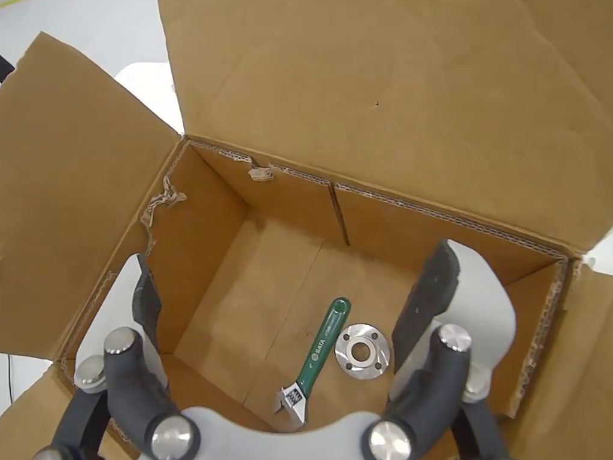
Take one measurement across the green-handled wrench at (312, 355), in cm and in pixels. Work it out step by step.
True span ≈ 13.1 cm
Edge pixels: (289, 415), (334, 300)
Span in the image = √((334 - 289)² + (415 - 300)²) = 123 px
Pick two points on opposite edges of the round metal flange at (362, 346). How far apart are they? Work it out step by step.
True span ≈ 5.6 cm
Edge pixels: (362, 323), (362, 380)
Span in the image = 380 - 323 = 57 px
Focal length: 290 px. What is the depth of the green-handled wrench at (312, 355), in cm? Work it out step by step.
Depth = focal length · true span / span in the image = 290 · 13.1 / 123 = 30.9 cm
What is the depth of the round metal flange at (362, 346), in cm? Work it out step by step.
Depth = focal length · true span / span in the image = 290 · 5.6 / 57 = 28.5 cm
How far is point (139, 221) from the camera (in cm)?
26.4
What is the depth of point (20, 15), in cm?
265.8
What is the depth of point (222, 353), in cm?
35.9
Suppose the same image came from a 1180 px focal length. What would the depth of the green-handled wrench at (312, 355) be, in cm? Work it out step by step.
Depth = focal length · true span / span in the image = 1180 · 13.1 / 123 = 125.7 cm
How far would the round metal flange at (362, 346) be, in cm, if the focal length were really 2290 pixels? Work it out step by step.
Depth = focal length · true span / span in the image = 2290 · 5.6 / 57 = 225.0 cm
